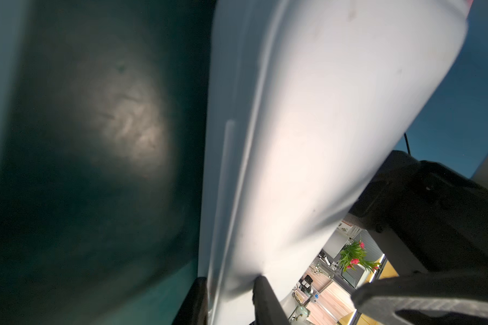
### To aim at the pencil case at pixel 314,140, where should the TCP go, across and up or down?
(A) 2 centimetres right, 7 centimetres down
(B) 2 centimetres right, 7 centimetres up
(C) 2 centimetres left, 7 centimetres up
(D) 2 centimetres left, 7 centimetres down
B

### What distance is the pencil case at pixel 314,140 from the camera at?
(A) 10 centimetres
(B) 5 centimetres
B

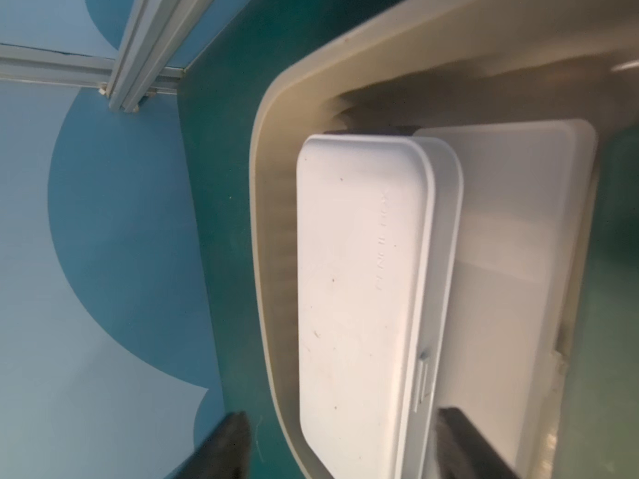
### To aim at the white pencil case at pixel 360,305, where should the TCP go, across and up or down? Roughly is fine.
1 centimetre right, 0 centimetres up

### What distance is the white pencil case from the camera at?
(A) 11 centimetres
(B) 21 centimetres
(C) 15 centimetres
C

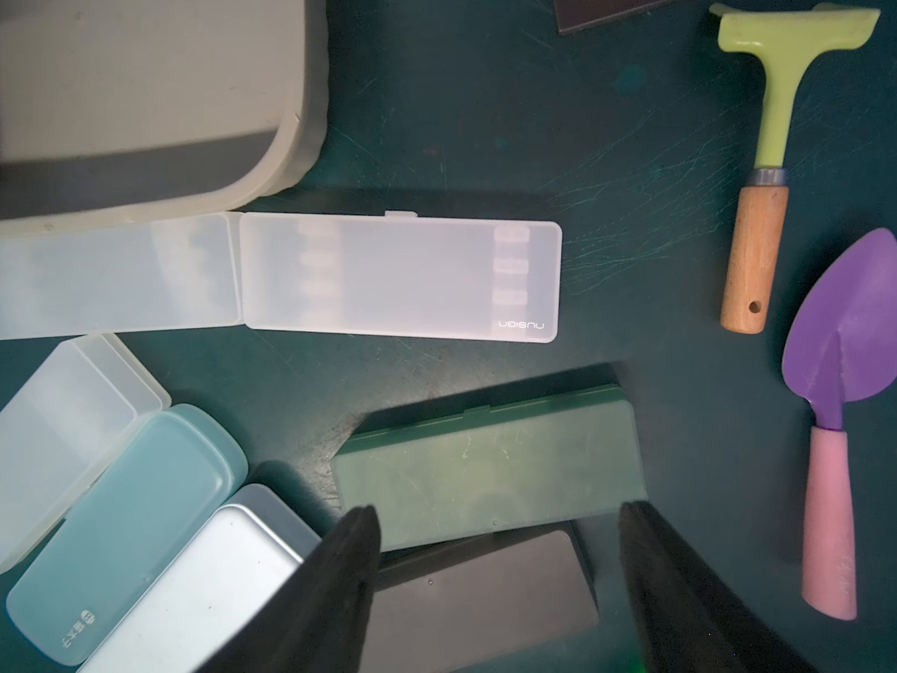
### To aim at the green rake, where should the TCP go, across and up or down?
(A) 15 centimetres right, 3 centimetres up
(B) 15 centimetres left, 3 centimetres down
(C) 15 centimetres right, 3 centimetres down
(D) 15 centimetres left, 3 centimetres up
A

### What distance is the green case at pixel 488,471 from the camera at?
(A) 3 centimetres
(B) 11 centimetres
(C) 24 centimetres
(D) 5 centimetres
C

